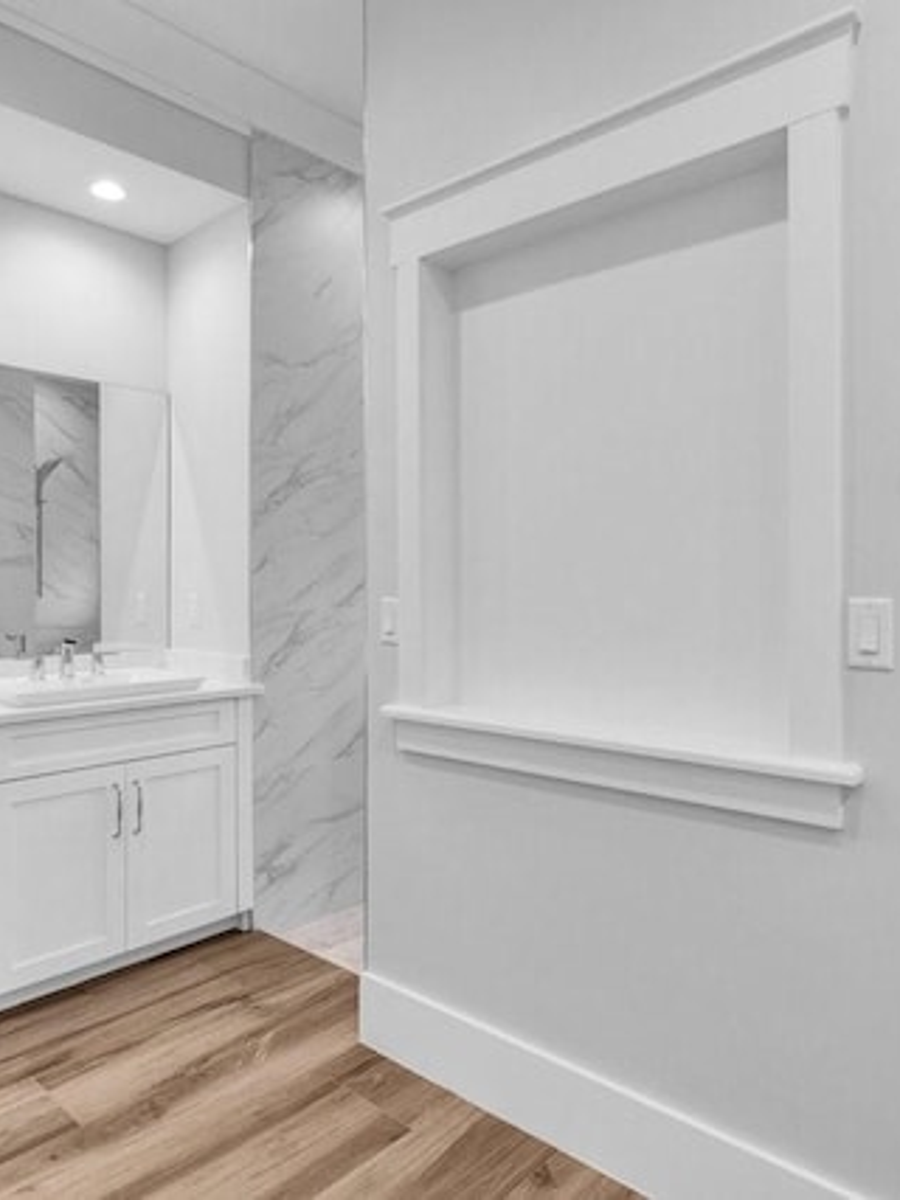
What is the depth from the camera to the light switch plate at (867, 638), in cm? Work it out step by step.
Edges: (870, 597), (870, 670)
True span parallel to the image plane ≈ 12.9 cm
Span in the image = 670 − 597 = 73 px
Focal length ≈ 890 px
Depth = focal length × true span / span in the image = 890 × 12.9 / 73 = 157.3 cm
